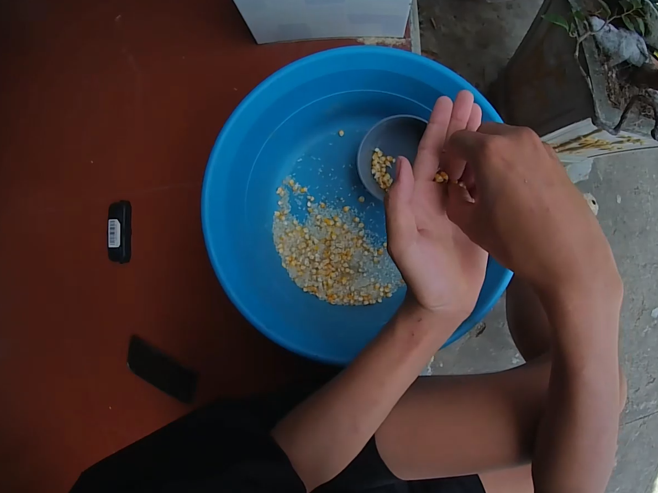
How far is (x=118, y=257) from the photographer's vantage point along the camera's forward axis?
53.6cm

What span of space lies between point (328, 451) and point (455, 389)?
0.456 feet

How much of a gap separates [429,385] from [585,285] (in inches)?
7.83

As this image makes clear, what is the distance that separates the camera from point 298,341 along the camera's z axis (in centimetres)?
37.3

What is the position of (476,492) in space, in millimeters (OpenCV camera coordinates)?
(209, 369, 374)

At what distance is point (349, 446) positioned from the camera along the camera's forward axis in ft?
0.945

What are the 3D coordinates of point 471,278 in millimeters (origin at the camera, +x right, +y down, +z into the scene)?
(113, 25, 254)

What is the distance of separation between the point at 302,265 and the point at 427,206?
27.1 centimetres

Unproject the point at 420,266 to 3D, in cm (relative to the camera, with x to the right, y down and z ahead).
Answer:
(6.4, 1.4, 23.2)

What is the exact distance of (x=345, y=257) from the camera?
49.7 centimetres

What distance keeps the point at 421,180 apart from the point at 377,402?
196mm

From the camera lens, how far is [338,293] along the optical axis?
0.492m

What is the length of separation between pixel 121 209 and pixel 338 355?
469 mm

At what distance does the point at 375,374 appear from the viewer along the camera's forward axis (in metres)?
0.270

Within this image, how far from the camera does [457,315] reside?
0.824ft

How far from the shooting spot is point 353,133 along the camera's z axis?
50.2 centimetres

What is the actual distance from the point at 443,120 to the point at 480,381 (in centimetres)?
24.8

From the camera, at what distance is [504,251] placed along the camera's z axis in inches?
7.49
